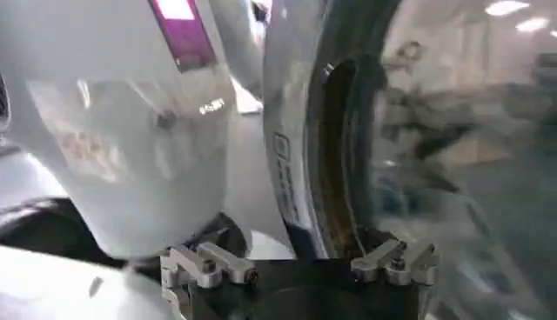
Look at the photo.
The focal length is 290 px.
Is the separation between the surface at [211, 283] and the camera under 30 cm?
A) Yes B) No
A)
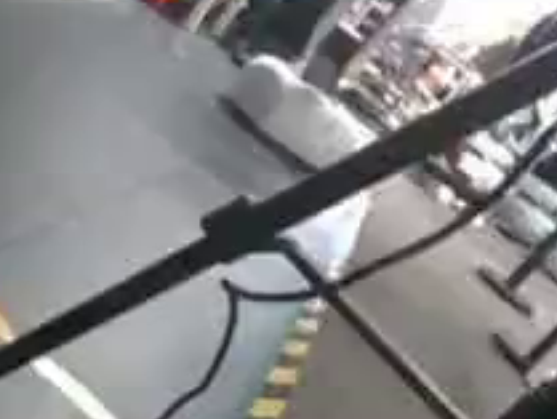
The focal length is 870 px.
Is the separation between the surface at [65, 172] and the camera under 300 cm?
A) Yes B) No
A)
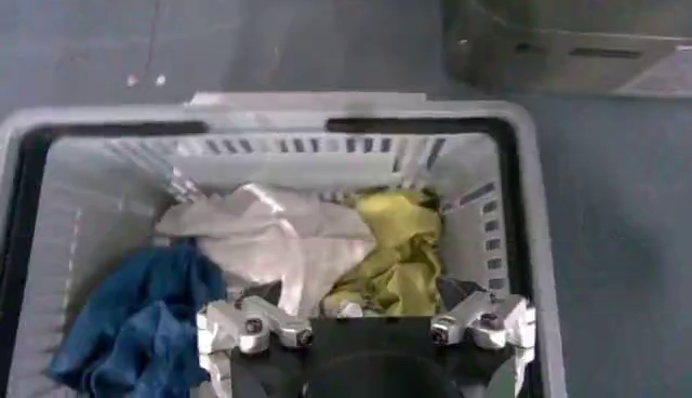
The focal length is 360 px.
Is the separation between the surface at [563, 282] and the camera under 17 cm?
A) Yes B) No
B)
